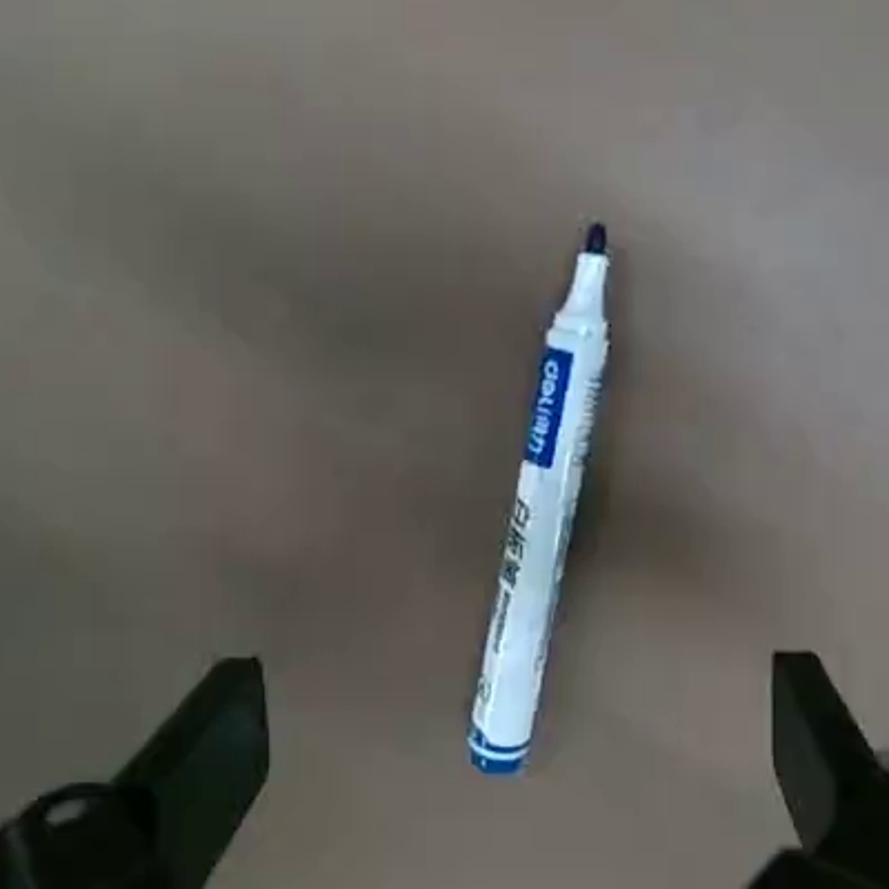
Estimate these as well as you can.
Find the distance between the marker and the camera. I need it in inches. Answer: about 7.8 inches
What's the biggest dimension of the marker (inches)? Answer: about 5.4 inches
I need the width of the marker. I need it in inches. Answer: about 0.6 inches
